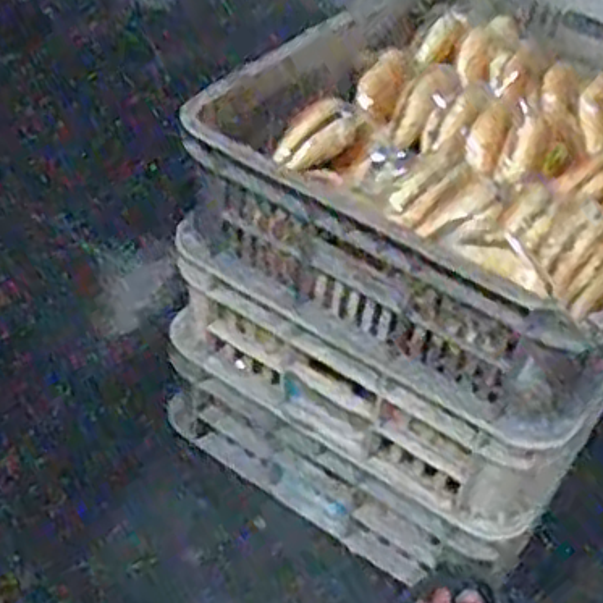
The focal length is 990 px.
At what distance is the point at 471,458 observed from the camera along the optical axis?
0.895 m

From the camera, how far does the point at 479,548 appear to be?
959 mm

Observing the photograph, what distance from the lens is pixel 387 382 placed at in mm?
915

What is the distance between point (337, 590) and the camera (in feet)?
3.537

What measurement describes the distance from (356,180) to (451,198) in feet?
0.324

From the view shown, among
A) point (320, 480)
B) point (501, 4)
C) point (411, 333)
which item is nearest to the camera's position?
point (411, 333)

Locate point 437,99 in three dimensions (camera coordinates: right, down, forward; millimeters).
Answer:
(154, -228, 1099)

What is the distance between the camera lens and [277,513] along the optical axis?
1123mm

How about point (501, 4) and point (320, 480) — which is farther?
point (501, 4)

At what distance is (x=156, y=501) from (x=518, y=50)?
69.9cm

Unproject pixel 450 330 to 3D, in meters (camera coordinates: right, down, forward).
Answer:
(0.127, 0.024, 0.848)

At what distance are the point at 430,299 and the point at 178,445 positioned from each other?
1.454ft

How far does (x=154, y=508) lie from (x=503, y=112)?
59.0 centimetres

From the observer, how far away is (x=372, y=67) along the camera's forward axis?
44.64 inches

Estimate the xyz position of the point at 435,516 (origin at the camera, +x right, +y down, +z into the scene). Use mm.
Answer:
(127, 203, 959)

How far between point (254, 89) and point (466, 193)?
24.4 centimetres

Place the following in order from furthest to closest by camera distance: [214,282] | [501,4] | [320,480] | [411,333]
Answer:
[501,4]
[320,480]
[214,282]
[411,333]

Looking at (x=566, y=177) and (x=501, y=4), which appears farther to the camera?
(x=501, y=4)

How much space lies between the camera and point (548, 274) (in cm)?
90.0

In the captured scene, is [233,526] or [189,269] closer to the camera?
[189,269]

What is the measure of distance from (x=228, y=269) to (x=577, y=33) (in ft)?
2.009

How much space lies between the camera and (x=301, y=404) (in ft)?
3.381

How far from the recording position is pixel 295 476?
42.68 inches
